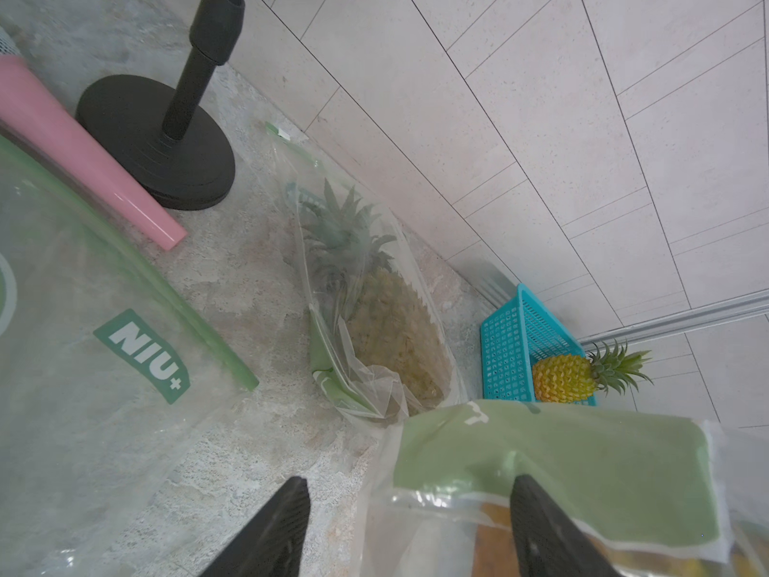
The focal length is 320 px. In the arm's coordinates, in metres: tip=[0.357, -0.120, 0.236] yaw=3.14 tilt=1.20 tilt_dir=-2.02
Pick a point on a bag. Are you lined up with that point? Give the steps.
Bag: at (100, 371)
Going straight down, the gripper lands at: (176, 498)
Gap right in the image ≈ -0.068 m
Gap up in the image ≈ 0.068 m
Image right, in the arm's axes = (cos(yaw), sin(yaw)) = (cos(3.14), sin(3.14)) = (-1.000, 0.002)
Image up, in the arm's axes = (-sin(yaw), cos(yaw)) = (-0.002, -1.000)
Move = gap right · image right + gap up · image up = -0.068 · (-1.000, 0.002) + 0.068 · (-0.002, -1.000) = (0.068, -0.068) m
Goal = tip + move = (0.357, -0.120) + (0.068, -0.068) = (0.425, -0.188) m
Length of the move = √(0.068² + (-0.068)²) = 0.096 m
Lined up (within 0.02 m)? 0.096 ≥ 0.02, so no
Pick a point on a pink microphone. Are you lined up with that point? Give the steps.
Pink microphone: at (42, 127)
Going straight down, the gripper lands at: (176, 498)
Gap right in the image ≈ -0.148 m
Gap up in the image ≈ 0.195 m
Image right, in the arm's axes = (cos(yaw), sin(yaw)) = (cos(3.14), sin(3.14)) = (-1.000, 0.002)
Image up, in the arm's axes = (-sin(yaw), cos(yaw)) = (-0.002, -1.000)
Move = gap right · image right + gap up · image up = -0.148 · (-1.000, 0.002) + 0.195 · (-0.002, -1.000) = (0.148, -0.195) m
Goal = tip + move = (0.357, -0.120) + (0.148, -0.195) = (0.505, -0.315) m
Length of the move = √(0.148² + (-0.195)²) = 0.245 m
Lined up (within 0.02 m)? 0.245 ≥ 0.02, so no
